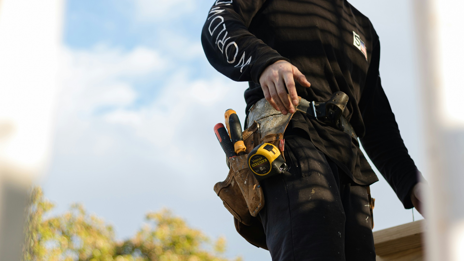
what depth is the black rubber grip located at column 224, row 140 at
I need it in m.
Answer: Maybe 1.44 meters.
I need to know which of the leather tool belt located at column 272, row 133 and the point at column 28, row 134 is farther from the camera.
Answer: The more distant is the leather tool belt located at column 272, row 133.
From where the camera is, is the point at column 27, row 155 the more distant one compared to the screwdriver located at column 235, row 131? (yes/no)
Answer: no
